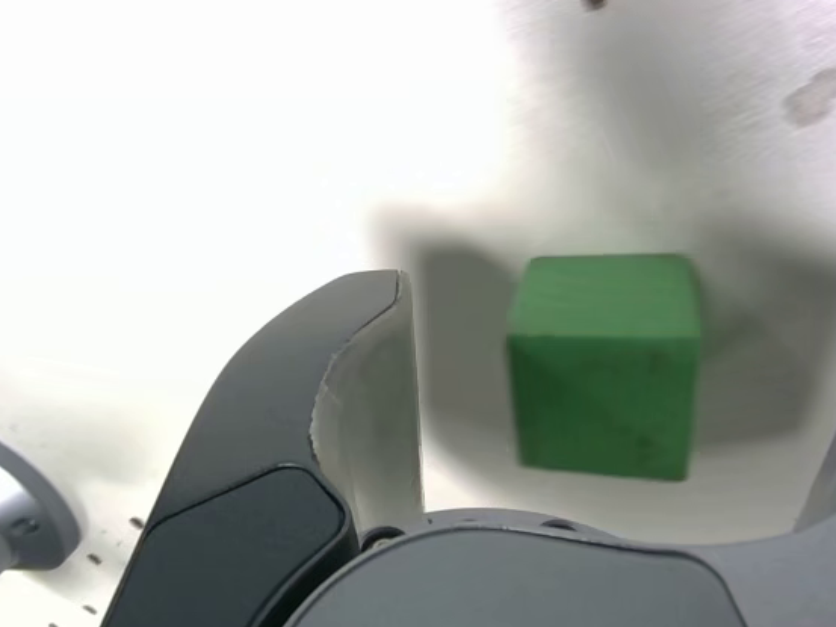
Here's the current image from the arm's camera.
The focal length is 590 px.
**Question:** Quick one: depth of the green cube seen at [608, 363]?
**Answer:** 13 cm

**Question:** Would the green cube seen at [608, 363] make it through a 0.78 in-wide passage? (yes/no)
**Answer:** No

